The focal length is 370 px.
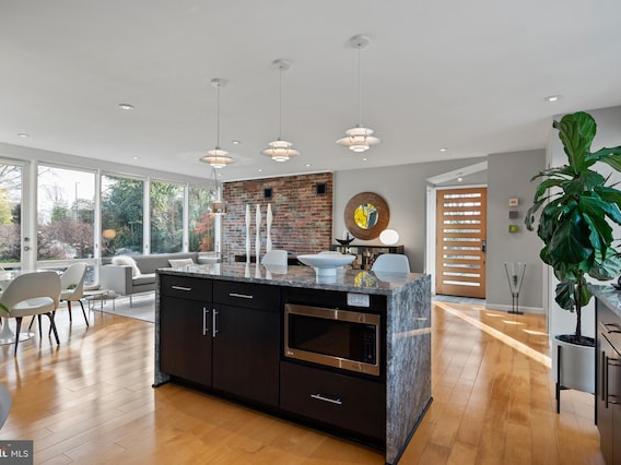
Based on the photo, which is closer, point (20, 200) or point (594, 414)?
point (594, 414)

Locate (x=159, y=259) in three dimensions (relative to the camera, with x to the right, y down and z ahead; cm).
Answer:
(-295, 52, 718)

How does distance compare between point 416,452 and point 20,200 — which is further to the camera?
point 20,200

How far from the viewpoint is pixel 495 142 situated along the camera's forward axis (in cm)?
523

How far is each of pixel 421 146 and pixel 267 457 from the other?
15.5ft

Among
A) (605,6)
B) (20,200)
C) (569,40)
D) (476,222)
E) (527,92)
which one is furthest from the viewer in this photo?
(476,222)

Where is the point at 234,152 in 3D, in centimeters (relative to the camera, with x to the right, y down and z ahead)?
(-123, -130, 600)

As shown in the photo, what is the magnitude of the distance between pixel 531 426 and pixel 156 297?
113 inches

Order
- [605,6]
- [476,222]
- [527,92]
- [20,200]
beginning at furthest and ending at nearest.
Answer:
[476,222] → [20,200] → [527,92] → [605,6]

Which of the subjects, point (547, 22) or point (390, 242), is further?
point (390, 242)

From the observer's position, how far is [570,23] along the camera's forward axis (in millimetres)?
2257

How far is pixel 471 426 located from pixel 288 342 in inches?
51.9

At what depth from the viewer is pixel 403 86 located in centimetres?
326

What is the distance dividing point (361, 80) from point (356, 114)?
0.92m

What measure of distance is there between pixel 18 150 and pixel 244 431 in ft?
19.1

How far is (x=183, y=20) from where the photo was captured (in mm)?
2221

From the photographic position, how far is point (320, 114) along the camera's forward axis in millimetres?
4036

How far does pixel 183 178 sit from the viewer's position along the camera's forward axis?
847cm

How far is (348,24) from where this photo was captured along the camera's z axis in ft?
7.46

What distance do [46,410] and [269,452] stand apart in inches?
64.7

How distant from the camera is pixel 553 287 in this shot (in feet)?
13.4

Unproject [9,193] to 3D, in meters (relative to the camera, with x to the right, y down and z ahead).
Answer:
(-4.59, -0.59, 5.61)

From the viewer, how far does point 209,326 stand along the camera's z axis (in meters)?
2.72
